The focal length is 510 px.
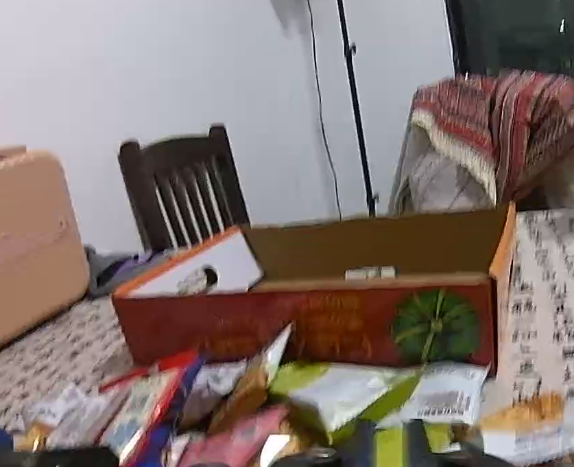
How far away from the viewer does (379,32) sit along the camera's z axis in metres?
1.864

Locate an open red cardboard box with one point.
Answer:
[320, 323]

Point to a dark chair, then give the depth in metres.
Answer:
[183,186], 1.253 metres

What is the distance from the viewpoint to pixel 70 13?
3.161 feet

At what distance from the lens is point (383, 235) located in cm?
55.2

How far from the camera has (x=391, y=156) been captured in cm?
192.6

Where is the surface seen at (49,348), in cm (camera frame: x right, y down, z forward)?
(-29.9, 12.8, 57.3)

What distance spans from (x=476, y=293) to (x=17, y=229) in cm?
60.2

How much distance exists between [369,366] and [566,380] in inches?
5.34

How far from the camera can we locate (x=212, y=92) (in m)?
1.461

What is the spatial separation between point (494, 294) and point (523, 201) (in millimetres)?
1033

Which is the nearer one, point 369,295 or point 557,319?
point 369,295

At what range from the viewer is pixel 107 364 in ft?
1.588

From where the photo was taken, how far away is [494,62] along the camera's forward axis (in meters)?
1.917

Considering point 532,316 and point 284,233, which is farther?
point 284,233

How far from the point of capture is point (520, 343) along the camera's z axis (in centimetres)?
34.4

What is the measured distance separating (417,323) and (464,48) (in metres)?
1.908

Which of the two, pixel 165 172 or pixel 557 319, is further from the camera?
pixel 165 172

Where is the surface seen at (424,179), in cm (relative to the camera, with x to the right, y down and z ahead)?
(34.1, -14.0, 124.7)
